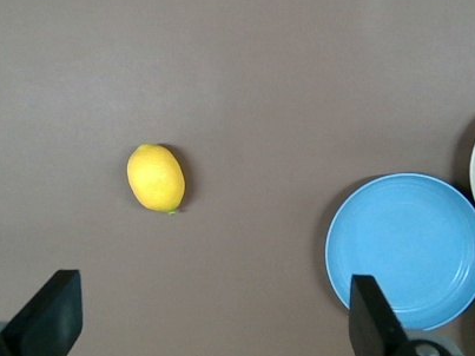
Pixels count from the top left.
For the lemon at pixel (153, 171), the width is six centimetres.
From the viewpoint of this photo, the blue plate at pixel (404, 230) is fifty-seven centimetres away.
